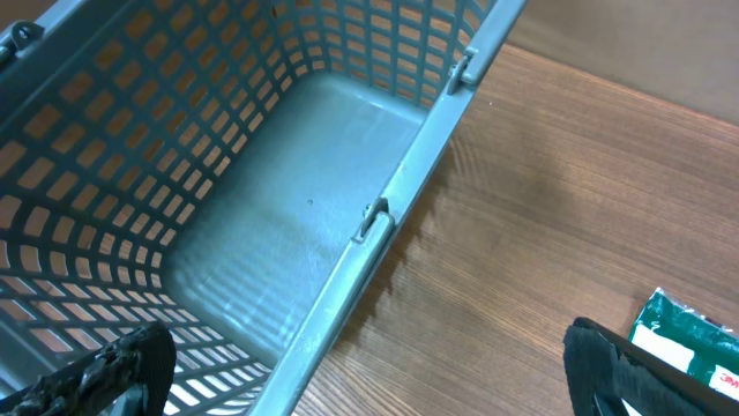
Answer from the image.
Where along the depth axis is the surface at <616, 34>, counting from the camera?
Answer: approximately 46.8 cm
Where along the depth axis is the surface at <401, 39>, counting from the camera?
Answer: approximately 40.6 cm
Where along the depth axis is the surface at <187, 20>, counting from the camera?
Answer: approximately 34.3 cm
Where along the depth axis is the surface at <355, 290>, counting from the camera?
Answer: approximately 16.6 cm
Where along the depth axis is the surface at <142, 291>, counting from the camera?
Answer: approximately 38.3 cm
